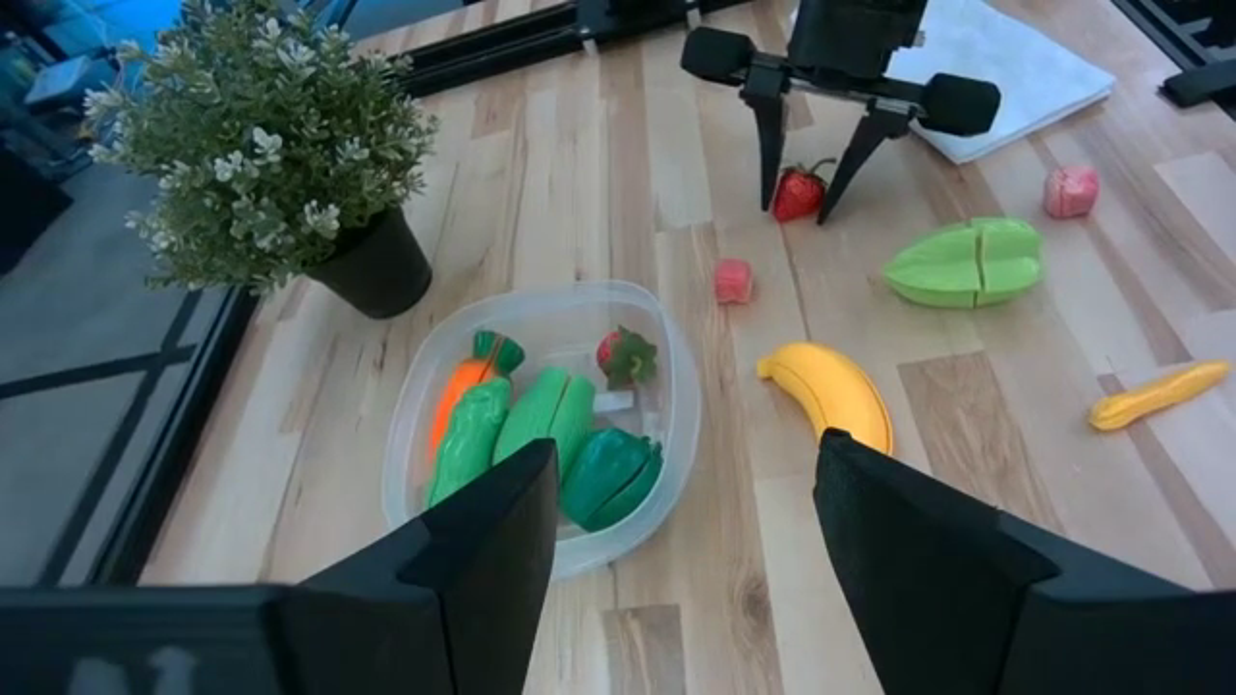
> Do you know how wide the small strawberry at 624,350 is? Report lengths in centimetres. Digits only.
3.4
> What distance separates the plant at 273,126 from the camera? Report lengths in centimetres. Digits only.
34.4
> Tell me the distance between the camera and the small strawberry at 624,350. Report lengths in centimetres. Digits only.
35.9
